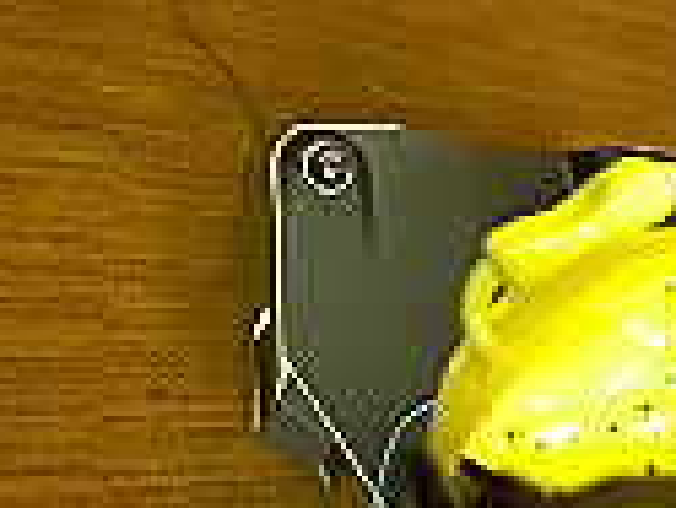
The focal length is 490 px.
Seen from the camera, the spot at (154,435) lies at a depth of 70.0 cm.
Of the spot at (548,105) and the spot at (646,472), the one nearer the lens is the spot at (646,472).
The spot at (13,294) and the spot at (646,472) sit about 76.2 cm from each other.
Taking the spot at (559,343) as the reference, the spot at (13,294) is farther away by 55.5 cm.
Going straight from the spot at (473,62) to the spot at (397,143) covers 55.9 cm.
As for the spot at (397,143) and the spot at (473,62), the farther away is the spot at (473,62).
